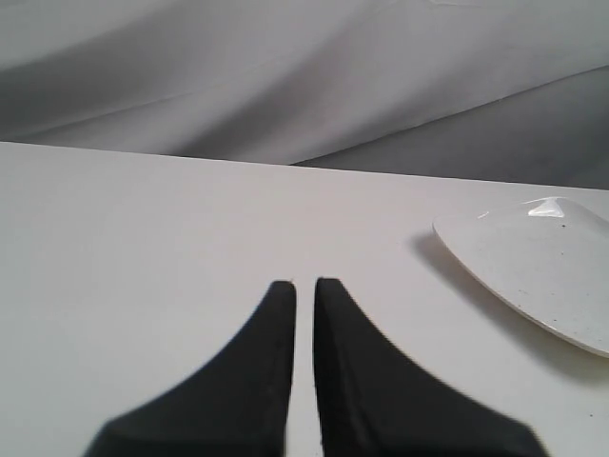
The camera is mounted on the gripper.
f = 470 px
Q: Distance of point <350, 322> relative to point <114, 306>? [metres]
A: The direct distance between point <114, 306> and point <350, 322> works out to 0.341 meters.
Q: Report the depth value at point <461, 261>. [metres]
A: From where the picture was taken, point <461, 261> is about 0.454 meters away.
Q: Given 0.5 meters, is point <250, 49> nearer the camera than that?
A: No.
Q: Which is the more distant of point <114, 306> and point <343, 395>?
A: In terms of distance to the camera, between point <114, 306> and point <343, 395> the larger belongs to point <114, 306>.
Q: How far is point <122, 173> from me, looking through this camera? [metres]
A: Point <122, 173> is at a depth of 0.591 meters.
Q: Is point <350, 322> set back farther from the camera than point <506, 352>?
A: No.
Q: distance from point <461, 261> to point <122, 173>? [metres]
A: The Euclidean distance from point <461, 261> to point <122, 173> measures 0.414 meters.
